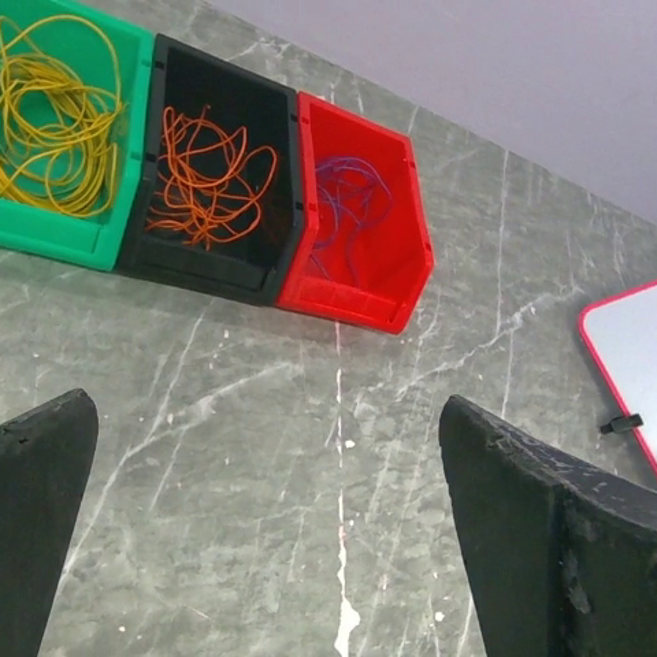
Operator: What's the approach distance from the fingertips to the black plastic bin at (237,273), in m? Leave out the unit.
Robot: 0.225
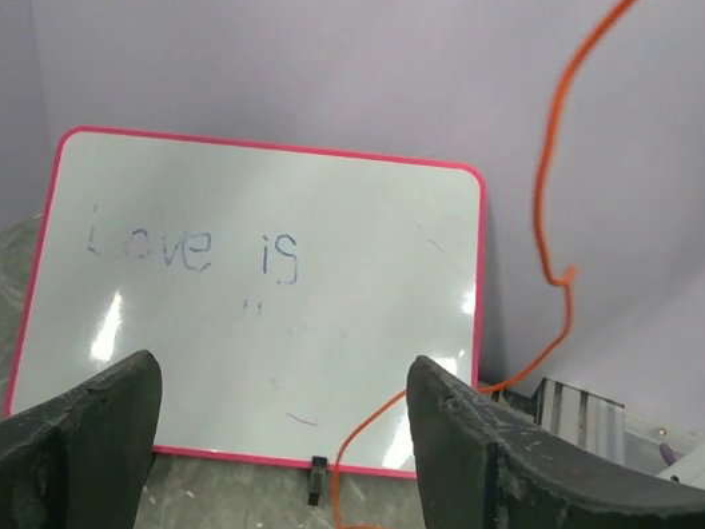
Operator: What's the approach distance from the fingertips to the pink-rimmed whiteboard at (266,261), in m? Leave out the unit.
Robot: 0.286
